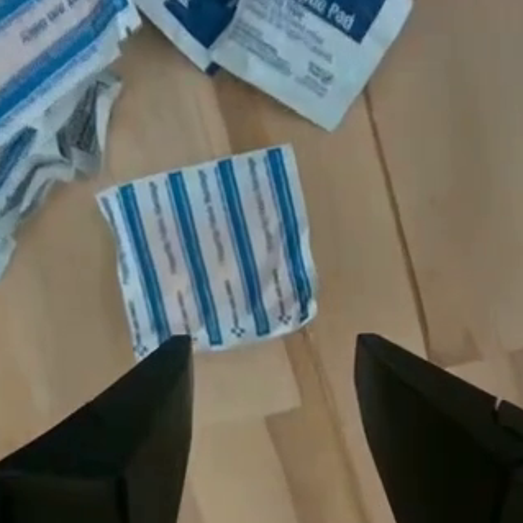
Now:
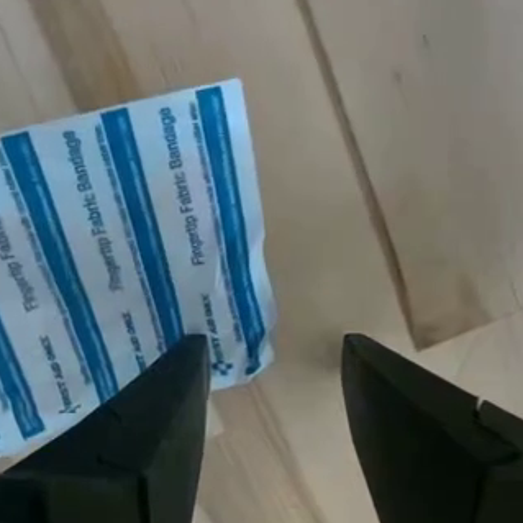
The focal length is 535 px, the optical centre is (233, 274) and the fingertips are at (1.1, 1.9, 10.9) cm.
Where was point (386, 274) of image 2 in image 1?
[415, 317]
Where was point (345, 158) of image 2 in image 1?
[396, 243]
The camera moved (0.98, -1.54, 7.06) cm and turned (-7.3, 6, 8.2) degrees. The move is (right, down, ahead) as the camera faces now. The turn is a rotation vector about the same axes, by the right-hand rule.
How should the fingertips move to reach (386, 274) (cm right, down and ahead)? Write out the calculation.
Match in image 1: (415, 317)
Lens distortion: small
With the camera's turn undone = (415, 317) rotated by (7.3, -6, -8.2) degrees = (354, 227)
Shift in y = 227 − 274 = -47 px
Pixels from centre = 227 − 274 = -47 px
Depth = (focal length × move down − pixels from centre × move ahead) ÷ shift = (535 × (-1.54) − (-47) × 7.06) ÷ (-47) = (-823.9 − (-331.82)) ÷ (-47) = -492.08 ÷ (-47) = 10.5 cm
Right of the camera = (x − centre x) × depth ÷ focal length = (386 − 233) × 10.5 ÷ 535 = 3.0 cm
Down from the camera = (y − centre y) × depth ÷ focal length = (274 − 274) × 10.5 ÷ 535 = 0.0 cm
From the fingertips = (right, down, depth) − fingertips = (3.0, 0.0, 10.5) − (1.1, 1.9, 10.9) = (1.9, -1.9, -0.4) cm
Would closing now pinch that exact spot? no
